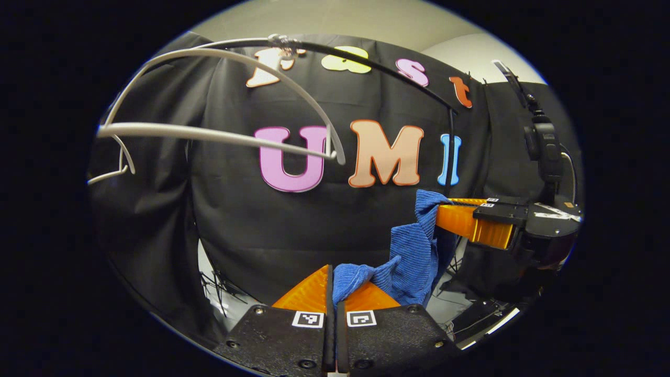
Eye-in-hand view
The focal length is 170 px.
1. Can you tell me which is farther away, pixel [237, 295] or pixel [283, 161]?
pixel [237, 295]
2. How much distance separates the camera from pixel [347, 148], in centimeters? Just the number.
61.4
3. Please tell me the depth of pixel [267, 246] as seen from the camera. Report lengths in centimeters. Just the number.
67.0
